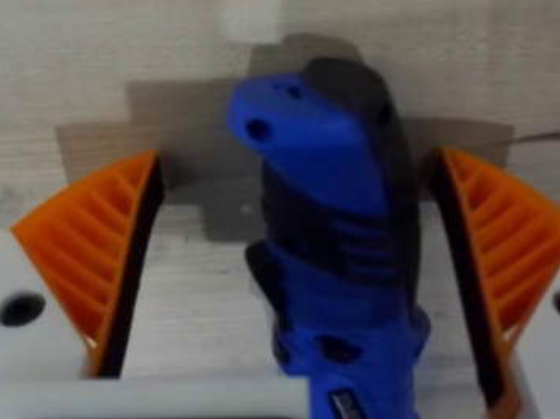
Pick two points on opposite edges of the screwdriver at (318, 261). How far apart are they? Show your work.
True span ≈ 5.6 cm
Opposite edges: (251, 270), (420, 249)
Span in pixels = √((420 - 251)² + (270 - 249)²) = 170 px
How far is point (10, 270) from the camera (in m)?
0.132
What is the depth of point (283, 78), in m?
0.181
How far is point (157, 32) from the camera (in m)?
0.173
